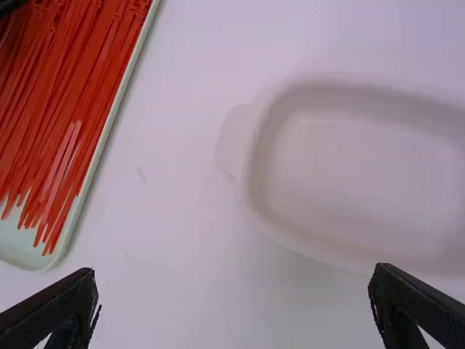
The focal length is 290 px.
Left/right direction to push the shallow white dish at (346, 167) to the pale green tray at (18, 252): left.
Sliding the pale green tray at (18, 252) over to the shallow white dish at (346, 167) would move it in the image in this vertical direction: up.
